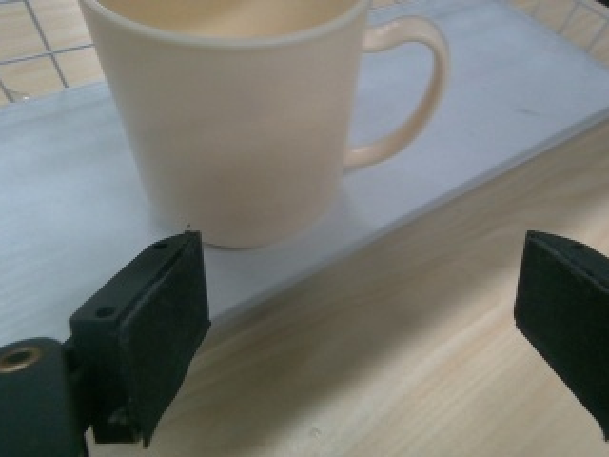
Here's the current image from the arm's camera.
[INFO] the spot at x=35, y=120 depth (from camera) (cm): 20.4
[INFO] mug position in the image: x=235, y=115
